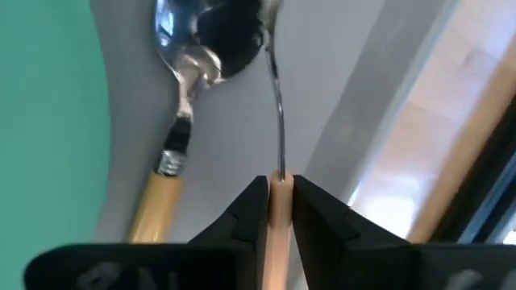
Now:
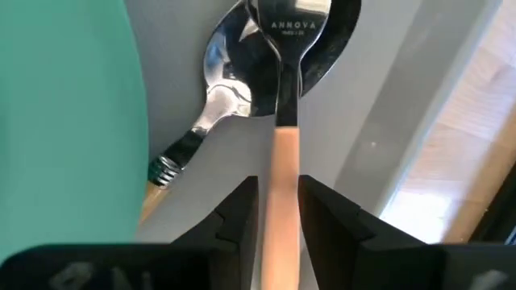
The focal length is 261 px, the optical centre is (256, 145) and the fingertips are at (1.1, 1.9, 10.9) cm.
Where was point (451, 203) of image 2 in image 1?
[424, 184]
